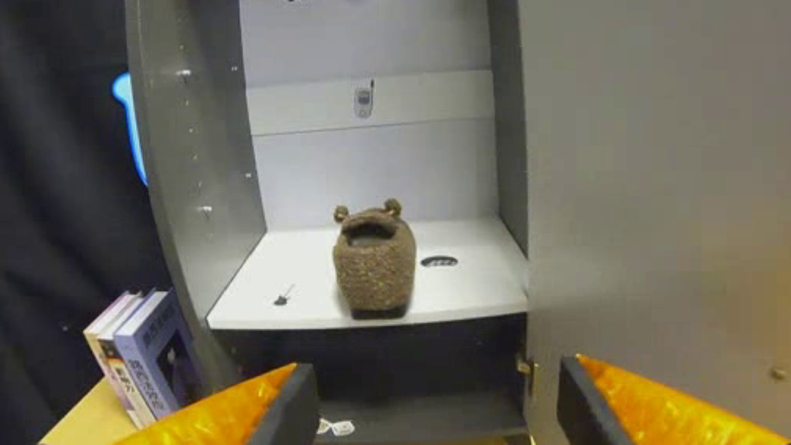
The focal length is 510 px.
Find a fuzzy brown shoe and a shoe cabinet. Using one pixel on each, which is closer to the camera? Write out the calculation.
Fuzzy brown shoe: at (375, 260), depth ≈ 46.6 cm
Shoe cabinet: at (350, 85), depth ≈ 69.0 cm
Compare the depths: 46.6 < 69.0
Answer: fuzzy brown shoe
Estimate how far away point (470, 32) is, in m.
0.691
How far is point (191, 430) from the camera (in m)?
0.095
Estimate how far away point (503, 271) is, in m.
0.543
